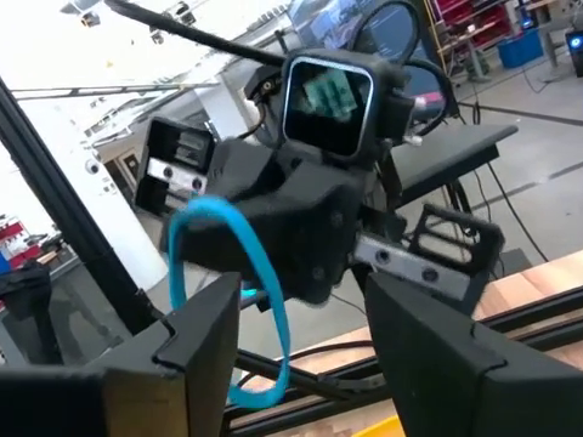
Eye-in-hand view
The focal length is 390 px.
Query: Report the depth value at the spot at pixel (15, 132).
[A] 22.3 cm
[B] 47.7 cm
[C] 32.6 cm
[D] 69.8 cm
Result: B
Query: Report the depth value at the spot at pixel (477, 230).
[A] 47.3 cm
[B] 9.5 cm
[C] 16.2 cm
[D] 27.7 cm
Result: C
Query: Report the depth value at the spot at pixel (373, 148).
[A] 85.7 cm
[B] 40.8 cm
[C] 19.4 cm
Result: C
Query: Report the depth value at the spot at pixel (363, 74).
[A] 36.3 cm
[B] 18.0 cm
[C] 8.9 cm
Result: B
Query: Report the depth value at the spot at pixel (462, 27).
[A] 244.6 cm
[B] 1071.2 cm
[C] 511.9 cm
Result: C
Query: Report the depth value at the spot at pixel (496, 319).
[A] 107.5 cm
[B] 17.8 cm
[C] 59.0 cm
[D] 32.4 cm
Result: C
